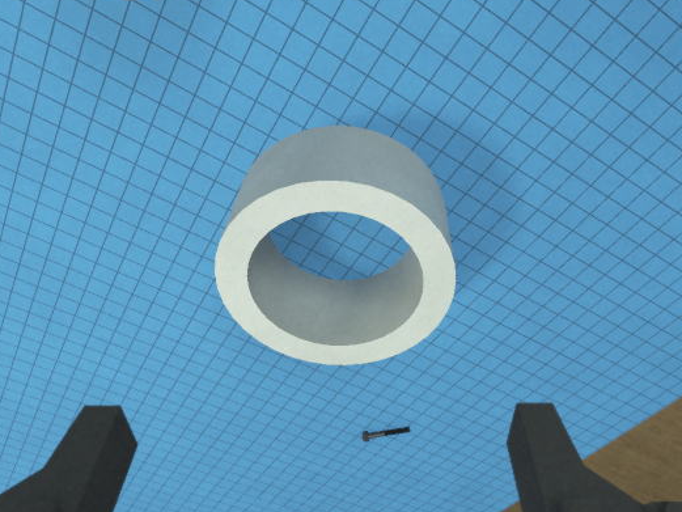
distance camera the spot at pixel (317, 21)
The estimated depth of the spot at pixel (317, 21) from the camera is 22.0 cm.
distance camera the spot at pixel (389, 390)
The estimated depth of the spot at pixel (389, 390) from the camera is 35.6 cm.
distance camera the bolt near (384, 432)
The estimated depth of the bolt near (384, 432) from the camera is 37.7 cm.
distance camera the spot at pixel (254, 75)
The estimated depth of the spot at pixel (254, 75) from the camera is 23.4 cm.
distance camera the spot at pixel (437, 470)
The estimated depth of the spot at pixel (437, 470) from the camera is 41.0 cm.
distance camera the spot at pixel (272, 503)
The estimated depth of the spot at pixel (272, 503) from the camera is 45.0 cm.
